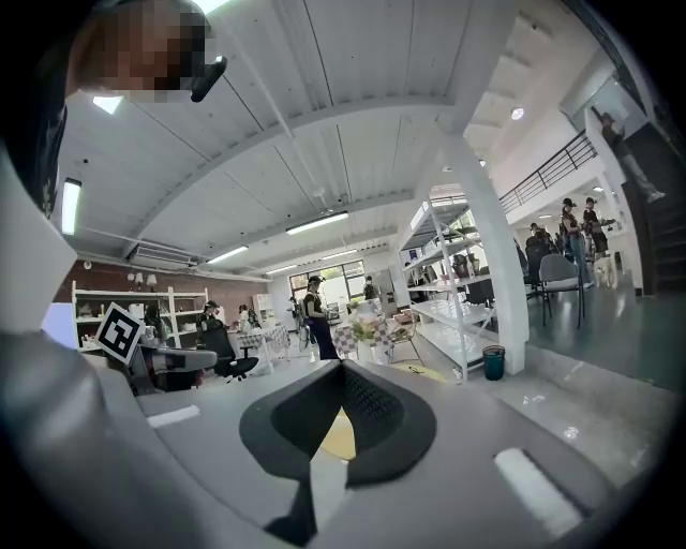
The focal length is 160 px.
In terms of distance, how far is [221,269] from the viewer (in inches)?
167.18

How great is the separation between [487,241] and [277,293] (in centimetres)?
474.2

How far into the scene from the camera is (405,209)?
346.3 centimetres

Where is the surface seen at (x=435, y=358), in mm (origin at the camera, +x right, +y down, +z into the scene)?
(1302, 1102, 1954)

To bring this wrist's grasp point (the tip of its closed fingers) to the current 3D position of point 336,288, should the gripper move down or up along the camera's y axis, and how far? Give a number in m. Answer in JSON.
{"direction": "down", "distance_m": 0.205}

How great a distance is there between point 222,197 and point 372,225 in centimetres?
348.4

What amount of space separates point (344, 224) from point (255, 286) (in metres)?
3.21

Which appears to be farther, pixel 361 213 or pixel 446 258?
pixel 361 213

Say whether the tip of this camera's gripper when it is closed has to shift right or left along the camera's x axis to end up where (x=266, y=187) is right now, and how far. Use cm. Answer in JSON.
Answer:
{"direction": "left", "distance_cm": 110.4}

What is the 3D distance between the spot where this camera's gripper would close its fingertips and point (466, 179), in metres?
2.07

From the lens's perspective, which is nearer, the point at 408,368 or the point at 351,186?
the point at 408,368

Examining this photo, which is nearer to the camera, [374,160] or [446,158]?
[446,158]

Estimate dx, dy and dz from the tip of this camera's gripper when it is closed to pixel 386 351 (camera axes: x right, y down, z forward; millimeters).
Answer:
(553, 836, 1781)

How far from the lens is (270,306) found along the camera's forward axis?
4468 mm

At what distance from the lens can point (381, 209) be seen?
3.42m

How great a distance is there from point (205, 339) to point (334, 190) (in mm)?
3021

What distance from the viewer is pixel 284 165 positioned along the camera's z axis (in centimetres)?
175.9

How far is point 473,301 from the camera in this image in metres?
2.08

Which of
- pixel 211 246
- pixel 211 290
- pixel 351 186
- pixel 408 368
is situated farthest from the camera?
pixel 211 290

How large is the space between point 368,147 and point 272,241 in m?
3.08

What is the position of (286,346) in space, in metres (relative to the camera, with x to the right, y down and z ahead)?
(-1.184, 1.420, 3.192)

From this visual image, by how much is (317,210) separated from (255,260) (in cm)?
257.0

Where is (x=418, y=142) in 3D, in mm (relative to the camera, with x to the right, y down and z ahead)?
(1012, -1840, 1655)

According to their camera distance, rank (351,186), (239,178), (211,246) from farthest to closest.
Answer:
(211,246)
(351,186)
(239,178)

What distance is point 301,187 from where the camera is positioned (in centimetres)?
225.4

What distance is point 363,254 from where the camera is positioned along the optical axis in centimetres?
462.2

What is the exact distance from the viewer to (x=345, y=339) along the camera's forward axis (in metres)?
2.04
